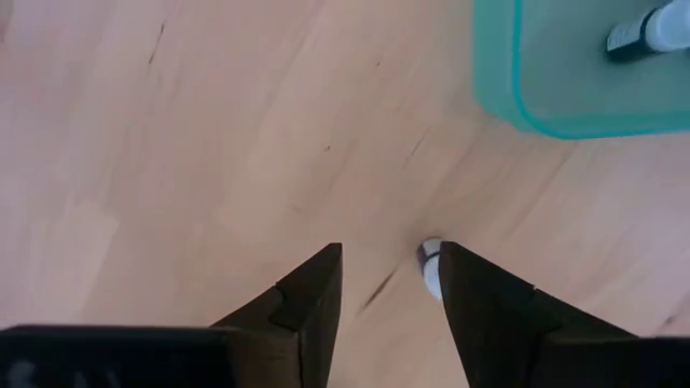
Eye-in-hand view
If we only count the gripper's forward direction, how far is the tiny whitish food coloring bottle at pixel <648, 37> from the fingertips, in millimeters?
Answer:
approx. 51 mm
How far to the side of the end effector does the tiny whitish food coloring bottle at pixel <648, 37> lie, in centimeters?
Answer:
right: 10.6 cm
